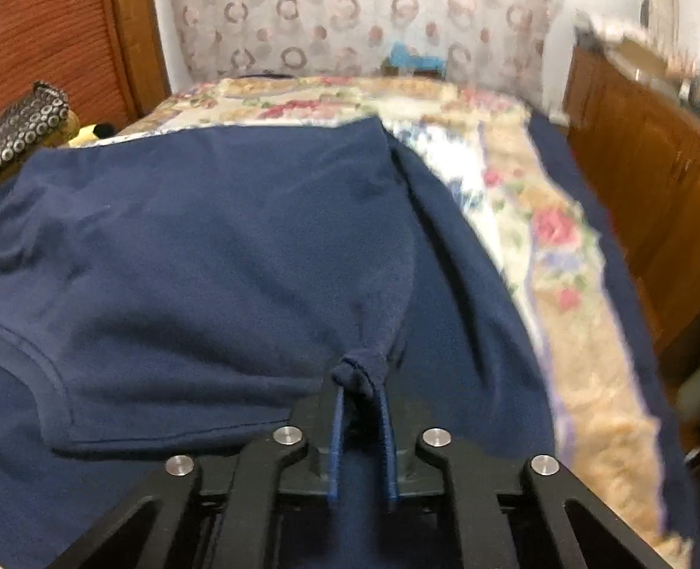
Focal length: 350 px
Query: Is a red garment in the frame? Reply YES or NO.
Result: NO
Query: Work out how far the point at column 112, row 111 is from the camera's viewpoint. [millimetres] Roughly is fine.
Result: 994 mm
Query: Where in the image can you see a navy garment?
Result: column 196, row 263
